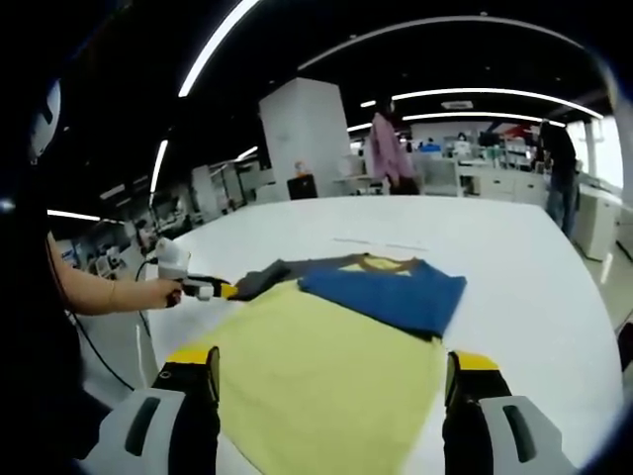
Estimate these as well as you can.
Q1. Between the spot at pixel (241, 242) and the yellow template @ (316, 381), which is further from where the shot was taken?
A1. The spot at pixel (241, 242)

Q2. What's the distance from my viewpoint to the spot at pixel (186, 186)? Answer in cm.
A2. About 428.2 centimeters

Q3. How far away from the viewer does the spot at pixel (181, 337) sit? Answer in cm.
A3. About 31.9 centimeters

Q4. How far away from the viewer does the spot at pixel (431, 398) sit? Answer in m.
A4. About 0.157 meters

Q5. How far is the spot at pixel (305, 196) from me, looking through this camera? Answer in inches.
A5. About 113.5 inches

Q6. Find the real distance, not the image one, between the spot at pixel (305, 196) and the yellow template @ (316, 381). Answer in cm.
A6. About 285.8 centimeters

